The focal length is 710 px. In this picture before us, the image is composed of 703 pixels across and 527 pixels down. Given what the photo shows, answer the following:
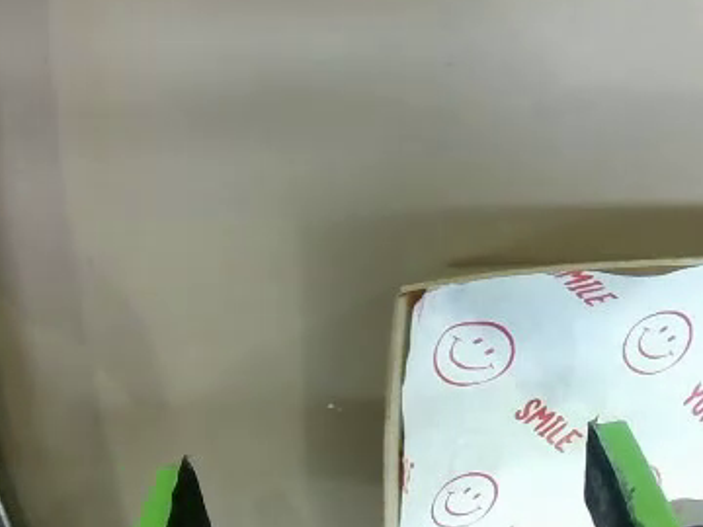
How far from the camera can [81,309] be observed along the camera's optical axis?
6.39 inches

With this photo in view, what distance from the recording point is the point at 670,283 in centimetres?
15.4

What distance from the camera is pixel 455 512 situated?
17.9 centimetres

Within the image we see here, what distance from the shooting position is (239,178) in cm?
15.0

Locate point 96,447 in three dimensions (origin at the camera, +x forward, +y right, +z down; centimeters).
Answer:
(17.7, -6.8, 5.0)

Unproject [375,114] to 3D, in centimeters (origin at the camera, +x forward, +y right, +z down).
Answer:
(14.3, 0.5, -3.1)

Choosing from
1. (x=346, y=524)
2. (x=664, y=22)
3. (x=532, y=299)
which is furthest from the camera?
(x=346, y=524)

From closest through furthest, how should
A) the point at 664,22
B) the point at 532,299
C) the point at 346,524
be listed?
the point at 664,22
the point at 532,299
the point at 346,524

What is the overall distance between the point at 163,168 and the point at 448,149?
6.1cm

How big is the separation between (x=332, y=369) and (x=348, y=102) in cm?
6.2

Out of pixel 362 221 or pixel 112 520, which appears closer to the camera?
pixel 362 221

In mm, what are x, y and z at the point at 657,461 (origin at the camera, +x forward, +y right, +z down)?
(172, 81, 54)

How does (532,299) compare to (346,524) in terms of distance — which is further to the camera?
(346,524)

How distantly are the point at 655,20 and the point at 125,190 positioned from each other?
0.12 metres

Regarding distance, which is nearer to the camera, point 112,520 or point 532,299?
point 532,299

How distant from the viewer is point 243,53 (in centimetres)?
14.0

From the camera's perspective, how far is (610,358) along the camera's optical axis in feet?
0.53

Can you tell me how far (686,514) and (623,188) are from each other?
0.07 m

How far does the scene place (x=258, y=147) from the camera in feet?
0.48

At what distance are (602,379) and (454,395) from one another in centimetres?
3.7

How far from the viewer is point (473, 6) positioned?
0.442 feet

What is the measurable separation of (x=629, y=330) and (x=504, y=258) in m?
0.04

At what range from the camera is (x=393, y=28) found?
5.40 inches
